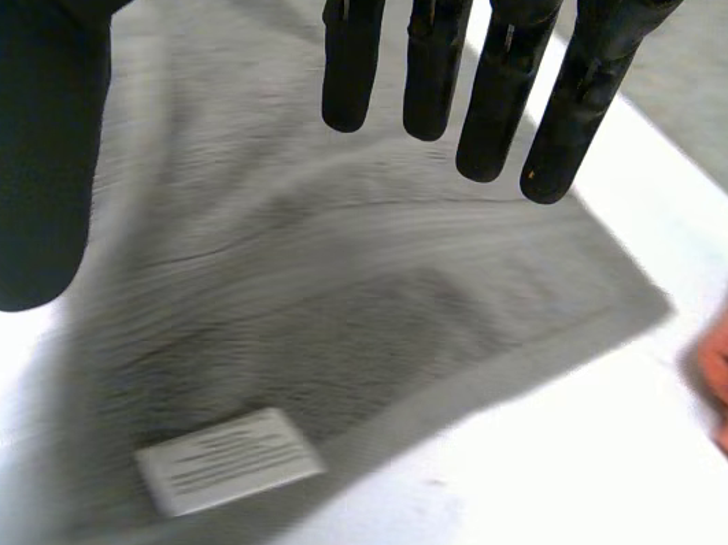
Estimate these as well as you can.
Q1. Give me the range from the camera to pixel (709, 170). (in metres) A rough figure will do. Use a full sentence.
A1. In this image, the depth of pixel (709, 170) is roughly 0.62 m.

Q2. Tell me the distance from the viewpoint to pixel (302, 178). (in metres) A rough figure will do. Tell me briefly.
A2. Looking through the camera, pixel (302, 178) is about 0.27 m away.

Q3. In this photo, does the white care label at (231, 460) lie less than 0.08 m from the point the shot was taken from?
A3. no

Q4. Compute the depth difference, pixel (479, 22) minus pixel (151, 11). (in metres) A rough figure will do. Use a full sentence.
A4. From the viewpoint, pixel (479, 22) is farther than pixel (151, 11) by approximately 0.24 m.

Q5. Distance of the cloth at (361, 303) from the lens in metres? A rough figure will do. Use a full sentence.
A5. The z-distance from the camera to the cloth at (361, 303) is 0.24 m.

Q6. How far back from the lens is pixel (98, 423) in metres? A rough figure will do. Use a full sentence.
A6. Relative to the camera, pixel (98, 423) sits at a depth of 0.16 m.

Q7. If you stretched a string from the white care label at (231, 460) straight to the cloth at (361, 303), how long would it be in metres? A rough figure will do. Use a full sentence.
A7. The estimated distance from the cloth at (361, 303) to the white care label at (231, 460) is 0.09 m.

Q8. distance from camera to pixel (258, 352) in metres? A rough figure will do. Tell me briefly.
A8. The camera is separated from pixel (258, 352) by 0.20 m.

